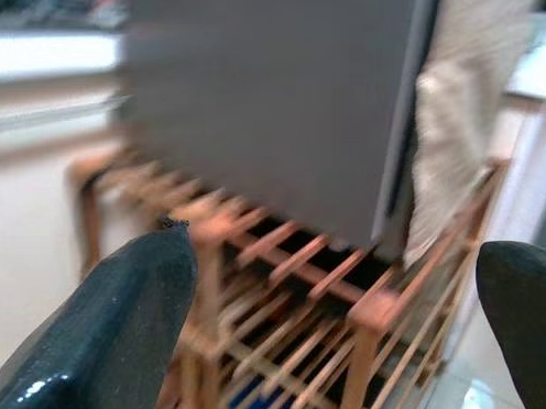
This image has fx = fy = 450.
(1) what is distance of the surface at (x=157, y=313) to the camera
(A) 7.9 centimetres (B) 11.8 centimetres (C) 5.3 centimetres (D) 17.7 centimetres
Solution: A
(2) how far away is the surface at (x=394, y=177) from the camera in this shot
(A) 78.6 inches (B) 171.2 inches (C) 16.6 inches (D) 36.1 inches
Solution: C
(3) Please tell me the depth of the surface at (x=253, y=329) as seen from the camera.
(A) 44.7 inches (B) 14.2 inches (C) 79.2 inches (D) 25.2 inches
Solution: D
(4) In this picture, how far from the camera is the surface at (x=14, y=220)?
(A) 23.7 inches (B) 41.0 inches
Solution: A
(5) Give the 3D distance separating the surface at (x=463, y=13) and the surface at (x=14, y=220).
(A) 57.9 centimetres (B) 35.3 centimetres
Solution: A
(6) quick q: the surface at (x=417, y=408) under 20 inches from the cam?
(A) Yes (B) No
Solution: B
